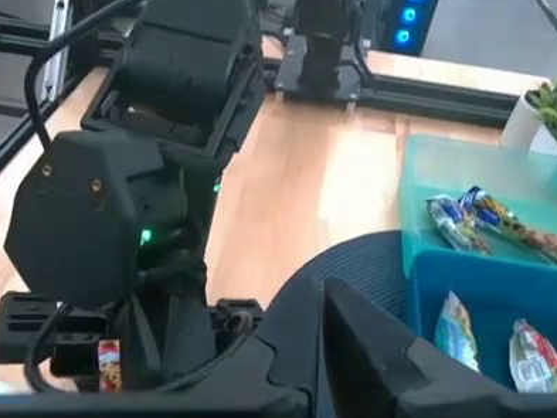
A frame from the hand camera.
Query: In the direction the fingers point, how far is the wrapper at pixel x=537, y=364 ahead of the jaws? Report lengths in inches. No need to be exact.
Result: 9in.
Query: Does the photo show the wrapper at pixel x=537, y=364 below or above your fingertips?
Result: Below.
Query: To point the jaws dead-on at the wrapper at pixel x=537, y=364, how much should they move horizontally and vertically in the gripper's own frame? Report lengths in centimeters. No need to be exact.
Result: Right by 21cm, then down by 20cm.
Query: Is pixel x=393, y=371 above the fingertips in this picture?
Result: No.
